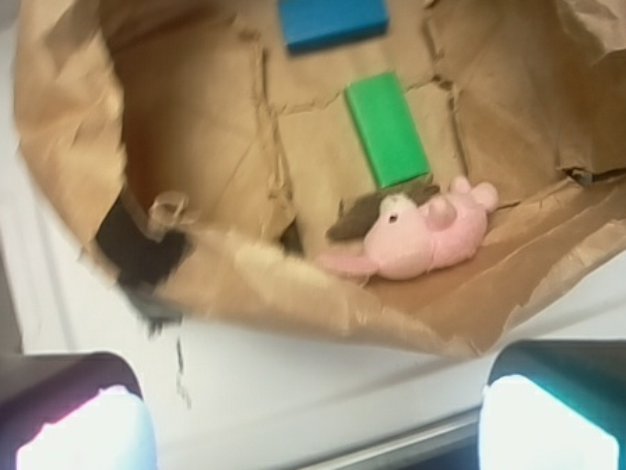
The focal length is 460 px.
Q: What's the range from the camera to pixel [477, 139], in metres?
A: 0.264m
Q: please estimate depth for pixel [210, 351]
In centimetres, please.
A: 25.9cm
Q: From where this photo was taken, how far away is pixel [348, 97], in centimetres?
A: 26.0cm
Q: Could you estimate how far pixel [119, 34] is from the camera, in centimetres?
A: 25.7cm
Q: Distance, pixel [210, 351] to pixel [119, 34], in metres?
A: 0.190m
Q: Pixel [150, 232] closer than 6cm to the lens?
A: no
